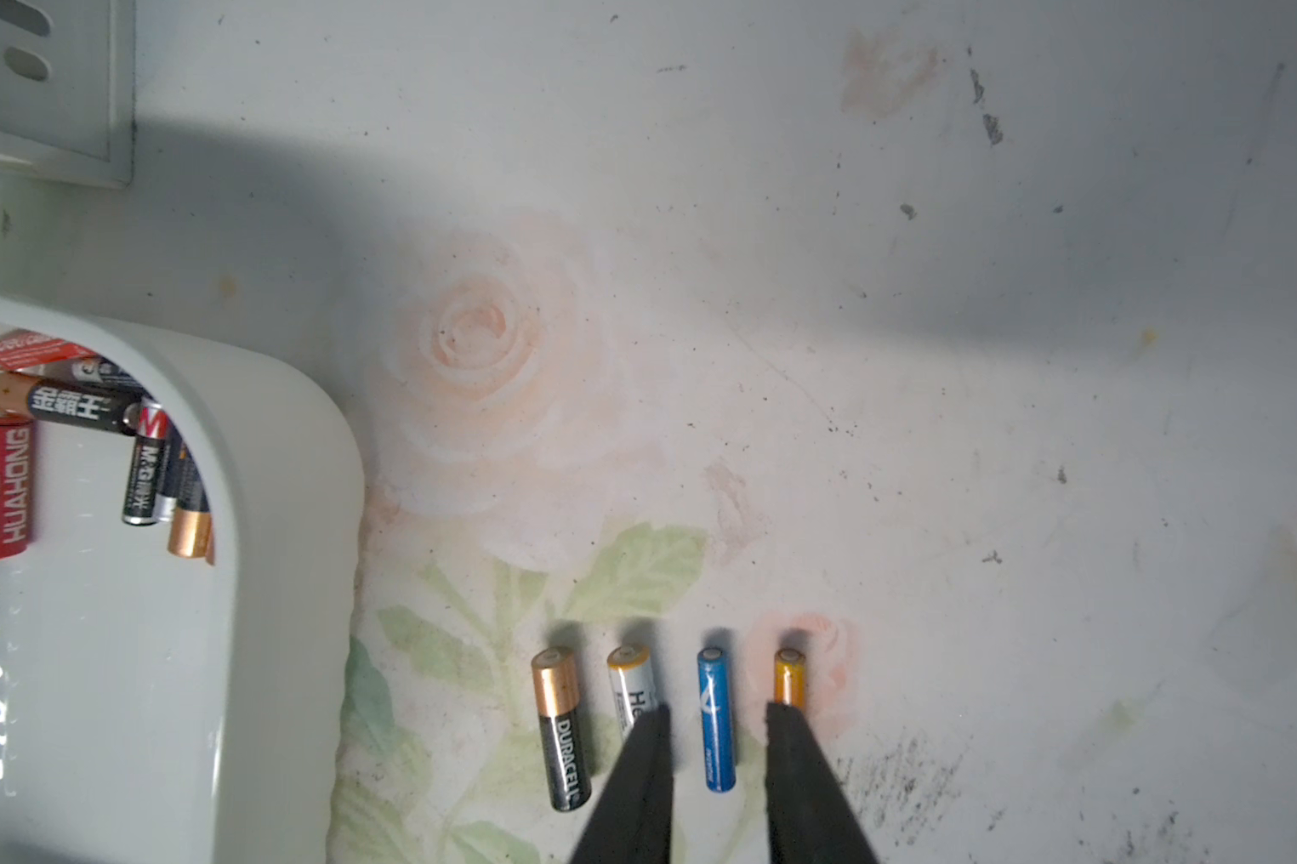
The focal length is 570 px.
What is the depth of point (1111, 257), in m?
0.174
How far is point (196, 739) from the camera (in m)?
0.213
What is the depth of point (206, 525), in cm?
19.4
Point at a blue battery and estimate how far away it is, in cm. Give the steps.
Location: (710, 660)
Edge pixels: (711, 647), (721, 792)
Span in the image = √((721 − 711)² + (792 − 647)²) = 145 px
Real span ≈ 4.7 cm
Depth = focal length × real span / span in the image = 570 × 4.7 / 145 = 18.5 cm
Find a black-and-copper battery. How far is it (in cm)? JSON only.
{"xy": [557, 696], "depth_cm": 18.9}
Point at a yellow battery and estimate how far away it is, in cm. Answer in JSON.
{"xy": [790, 660], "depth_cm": 18.8}
